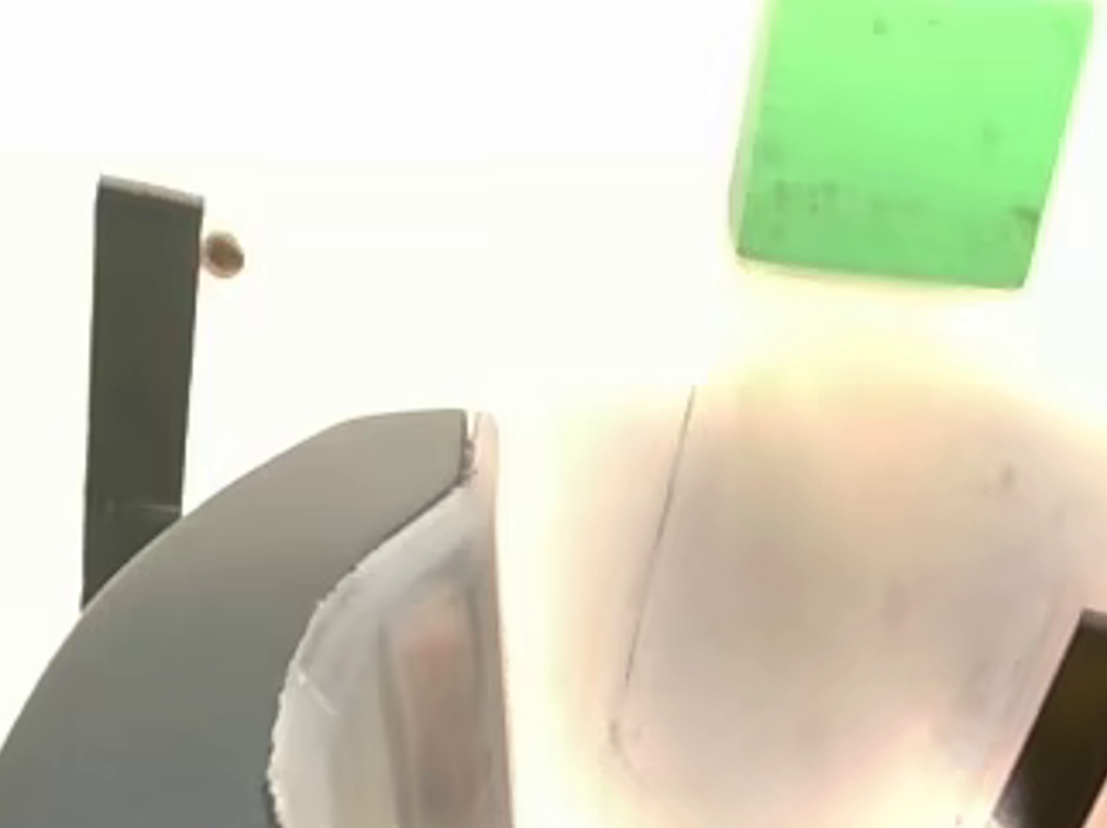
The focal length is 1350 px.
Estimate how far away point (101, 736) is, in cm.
8.2
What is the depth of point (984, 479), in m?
0.220
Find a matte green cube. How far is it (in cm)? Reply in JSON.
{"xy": [905, 135], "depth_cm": 19.7}
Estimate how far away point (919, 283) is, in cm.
20.6
